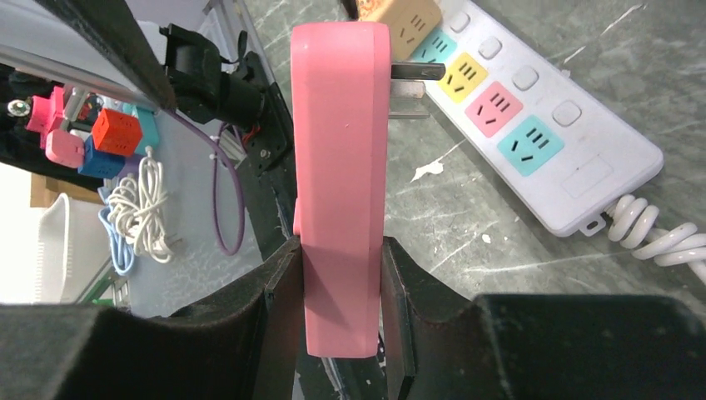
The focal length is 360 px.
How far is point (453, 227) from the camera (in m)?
0.32
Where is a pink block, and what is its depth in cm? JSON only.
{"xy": [341, 53], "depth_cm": 10.5}
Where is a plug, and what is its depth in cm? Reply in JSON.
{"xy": [410, 17], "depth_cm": 29.9}
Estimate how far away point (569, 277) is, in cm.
25.6
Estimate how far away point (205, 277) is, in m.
0.54
